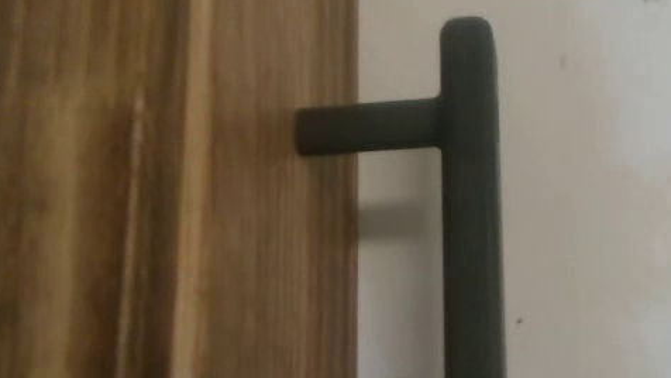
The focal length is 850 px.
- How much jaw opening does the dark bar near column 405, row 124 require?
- The estimated width of the dark bar near column 405, row 124 is 0.013 m.
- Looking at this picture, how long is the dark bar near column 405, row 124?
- The object referred to as the dark bar near column 405, row 124 is roughly 0.039 m long.
